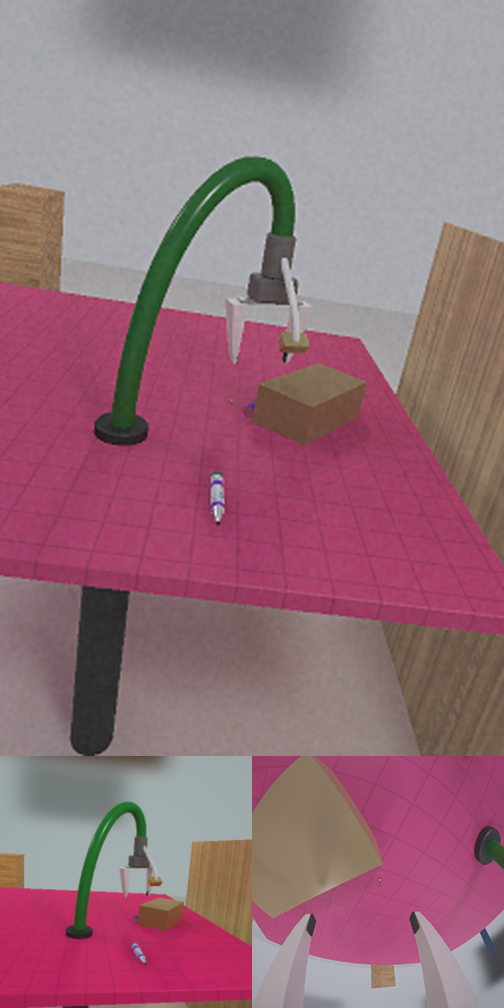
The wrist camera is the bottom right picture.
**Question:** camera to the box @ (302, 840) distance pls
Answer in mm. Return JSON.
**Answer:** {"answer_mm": 83}

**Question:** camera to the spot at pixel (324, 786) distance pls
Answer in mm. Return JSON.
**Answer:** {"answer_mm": 60}

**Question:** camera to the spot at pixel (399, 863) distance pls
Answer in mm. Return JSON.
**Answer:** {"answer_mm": 202}

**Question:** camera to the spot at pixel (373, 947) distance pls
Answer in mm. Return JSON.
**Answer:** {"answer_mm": 437}

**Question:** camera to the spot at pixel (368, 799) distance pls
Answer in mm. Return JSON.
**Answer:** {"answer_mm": 133}

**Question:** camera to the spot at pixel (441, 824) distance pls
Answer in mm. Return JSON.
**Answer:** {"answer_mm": 162}

